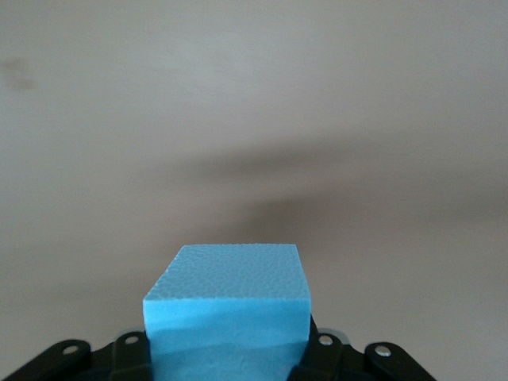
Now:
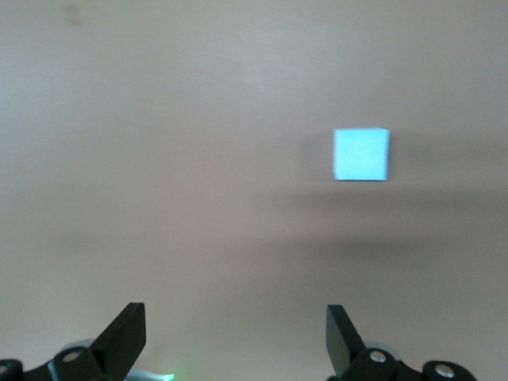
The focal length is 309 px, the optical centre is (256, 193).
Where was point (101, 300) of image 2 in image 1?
out of view
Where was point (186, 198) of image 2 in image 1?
hidden
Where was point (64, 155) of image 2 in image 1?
[42, 282]
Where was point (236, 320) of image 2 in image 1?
out of view
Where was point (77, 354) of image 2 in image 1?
on the gripper
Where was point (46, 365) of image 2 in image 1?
on the gripper
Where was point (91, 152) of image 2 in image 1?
[85, 271]
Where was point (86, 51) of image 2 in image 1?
[55, 139]
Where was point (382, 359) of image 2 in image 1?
on the gripper
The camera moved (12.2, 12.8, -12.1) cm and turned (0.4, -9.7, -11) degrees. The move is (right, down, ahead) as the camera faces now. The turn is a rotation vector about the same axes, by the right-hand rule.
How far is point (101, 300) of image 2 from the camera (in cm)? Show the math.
In image 1: out of view, so can't triangulate
Depth by eye ≈ 59.1 cm
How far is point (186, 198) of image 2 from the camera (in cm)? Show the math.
In image 1: hidden, so can't triangulate
Depth by eye ≈ 49.7 cm
